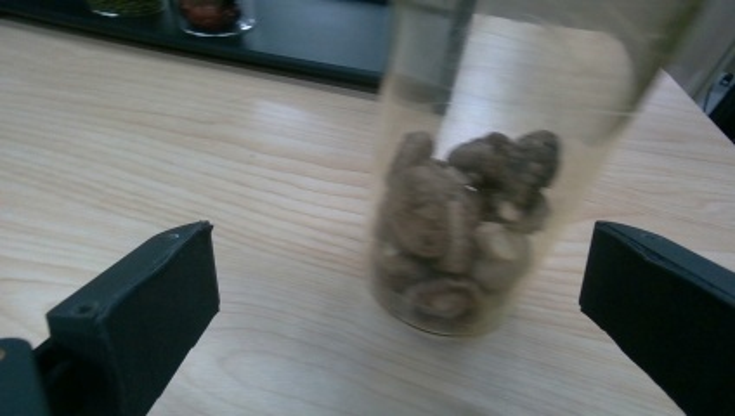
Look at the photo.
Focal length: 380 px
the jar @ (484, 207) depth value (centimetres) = 10
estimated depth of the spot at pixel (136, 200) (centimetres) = 17
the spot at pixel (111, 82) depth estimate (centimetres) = 25
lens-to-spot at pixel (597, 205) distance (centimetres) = 20
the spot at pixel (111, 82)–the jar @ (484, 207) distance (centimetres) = 27
